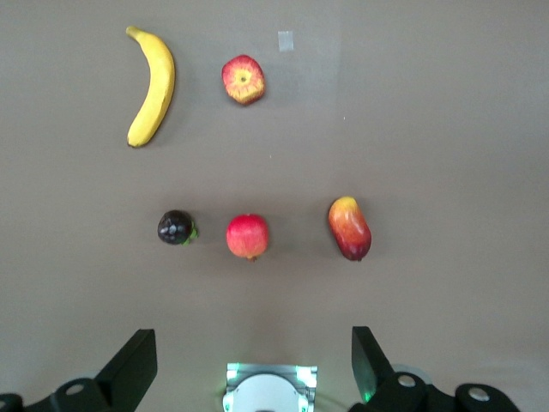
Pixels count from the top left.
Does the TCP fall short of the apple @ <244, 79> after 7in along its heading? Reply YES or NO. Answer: YES
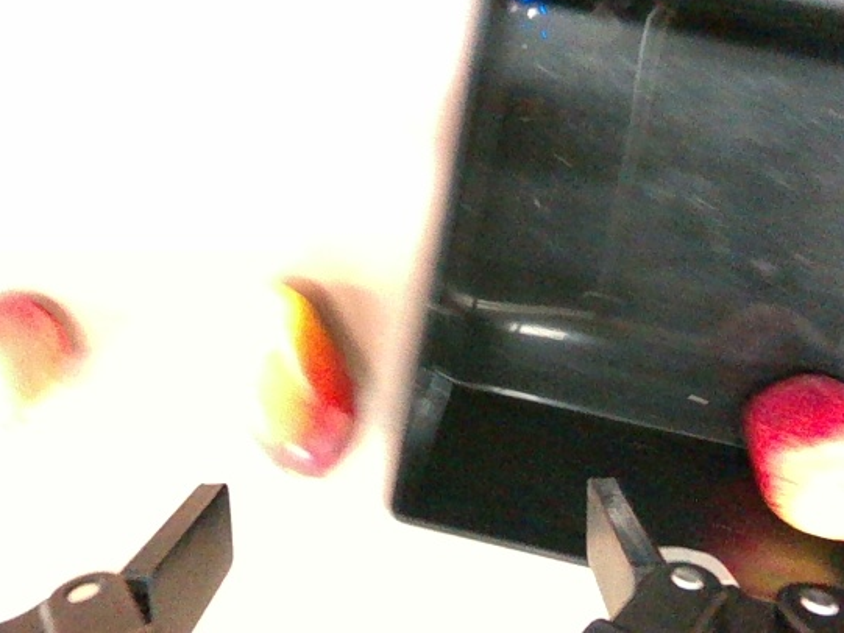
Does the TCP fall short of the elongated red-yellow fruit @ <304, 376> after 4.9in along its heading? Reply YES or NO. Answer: YES
